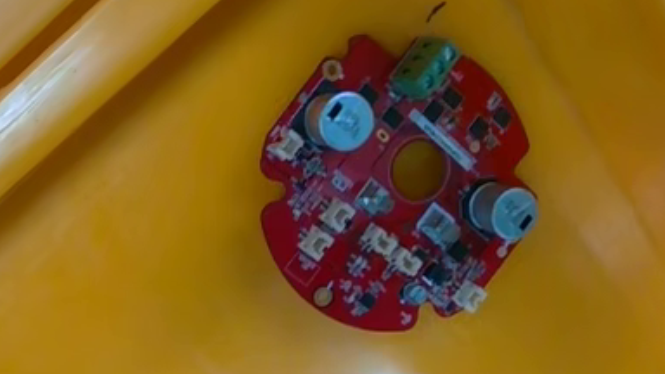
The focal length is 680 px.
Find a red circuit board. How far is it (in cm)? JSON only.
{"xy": [314, 236], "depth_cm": 20.5}
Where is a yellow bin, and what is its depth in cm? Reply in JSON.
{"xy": [120, 328], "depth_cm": 22.4}
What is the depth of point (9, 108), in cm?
13.6
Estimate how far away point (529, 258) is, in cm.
23.8
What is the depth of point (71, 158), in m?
0.20
